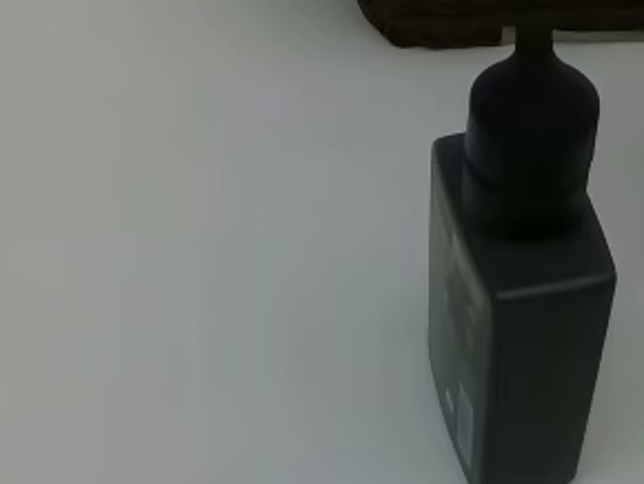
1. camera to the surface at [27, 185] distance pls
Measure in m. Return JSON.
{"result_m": 0.498}
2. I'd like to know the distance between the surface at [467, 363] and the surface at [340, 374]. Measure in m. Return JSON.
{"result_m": 0.076}
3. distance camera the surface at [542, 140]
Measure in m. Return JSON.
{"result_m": 0.319}
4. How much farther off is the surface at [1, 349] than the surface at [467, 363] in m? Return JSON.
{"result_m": 0.079}
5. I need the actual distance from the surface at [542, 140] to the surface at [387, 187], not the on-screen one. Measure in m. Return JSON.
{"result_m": 0.176}
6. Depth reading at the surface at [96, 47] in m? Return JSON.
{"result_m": 0.545}
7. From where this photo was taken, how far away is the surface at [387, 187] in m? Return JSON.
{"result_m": 0.492}
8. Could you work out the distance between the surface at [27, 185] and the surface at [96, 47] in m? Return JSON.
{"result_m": 0.074}
